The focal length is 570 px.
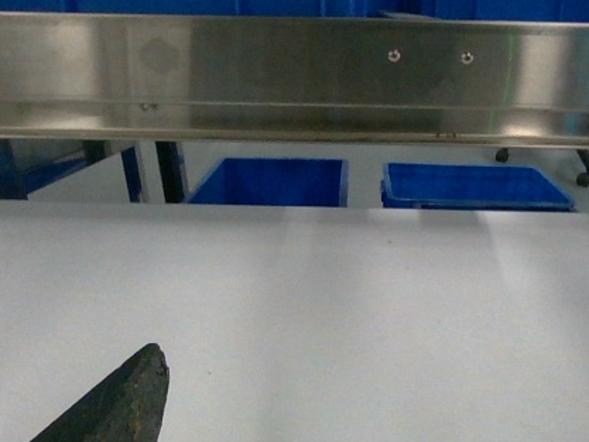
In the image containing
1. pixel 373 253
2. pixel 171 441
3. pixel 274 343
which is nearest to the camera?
pixel 171 441

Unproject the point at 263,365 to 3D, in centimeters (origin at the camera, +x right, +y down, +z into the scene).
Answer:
(-2.0, 9.5, 37.7)

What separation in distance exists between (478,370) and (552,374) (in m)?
0.05

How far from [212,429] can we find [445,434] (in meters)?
0.13

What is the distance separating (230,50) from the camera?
450 millimetres

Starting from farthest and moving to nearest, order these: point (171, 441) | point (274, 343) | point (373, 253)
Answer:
point (373, 253), point (274, 343), point (171, 441)

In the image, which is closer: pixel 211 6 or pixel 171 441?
pixel 171 441

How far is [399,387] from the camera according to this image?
13.95 inches

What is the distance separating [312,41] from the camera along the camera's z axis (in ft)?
1.44

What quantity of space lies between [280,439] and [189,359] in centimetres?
9.2

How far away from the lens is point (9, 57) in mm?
476

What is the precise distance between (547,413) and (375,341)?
0.12 m

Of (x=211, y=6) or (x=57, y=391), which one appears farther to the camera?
(x=211, y=6)

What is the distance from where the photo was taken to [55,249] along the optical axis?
0.51 m

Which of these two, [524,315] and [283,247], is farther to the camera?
[283,247]

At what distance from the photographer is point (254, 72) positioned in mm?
457

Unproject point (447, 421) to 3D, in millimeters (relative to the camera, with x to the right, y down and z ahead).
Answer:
(90, 119, 328)

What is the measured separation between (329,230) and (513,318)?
0.597 ft

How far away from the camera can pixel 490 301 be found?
424 mm

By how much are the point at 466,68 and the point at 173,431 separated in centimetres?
33.2

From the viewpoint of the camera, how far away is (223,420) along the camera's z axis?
338 millimetres

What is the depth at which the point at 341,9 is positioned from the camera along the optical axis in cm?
44.4

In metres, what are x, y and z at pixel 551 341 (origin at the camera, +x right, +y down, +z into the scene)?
(0.180, 0.085, 0.383)
